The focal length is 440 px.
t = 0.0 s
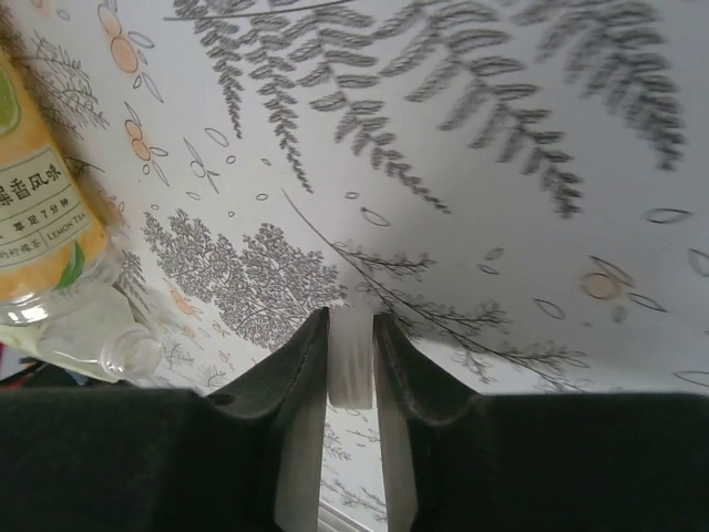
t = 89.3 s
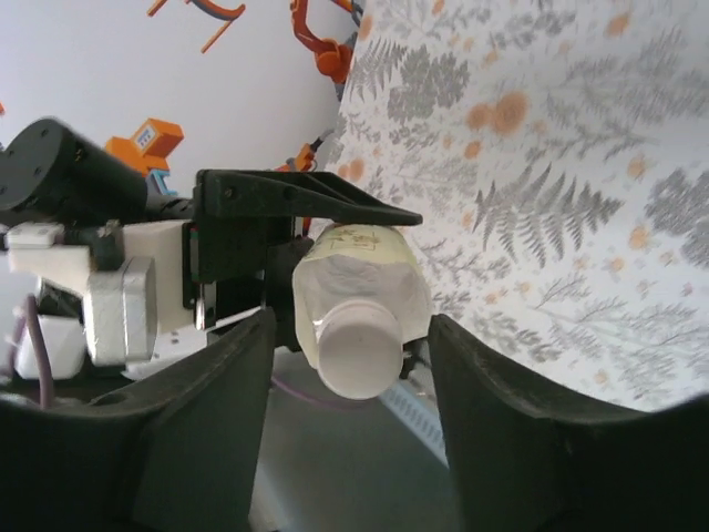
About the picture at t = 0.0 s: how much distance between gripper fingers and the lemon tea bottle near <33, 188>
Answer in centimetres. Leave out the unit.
14

